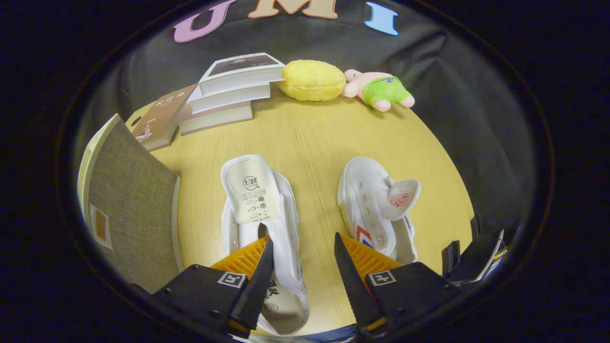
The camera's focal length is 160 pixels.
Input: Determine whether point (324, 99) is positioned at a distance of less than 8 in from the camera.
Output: no
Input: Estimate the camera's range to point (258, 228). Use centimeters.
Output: 13.4 cm
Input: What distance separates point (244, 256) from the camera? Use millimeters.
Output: 95 mm
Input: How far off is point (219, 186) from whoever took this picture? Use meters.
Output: 0.208 m
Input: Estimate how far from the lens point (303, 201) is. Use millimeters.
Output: 213 mm
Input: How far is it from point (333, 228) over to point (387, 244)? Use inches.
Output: 3.3 in
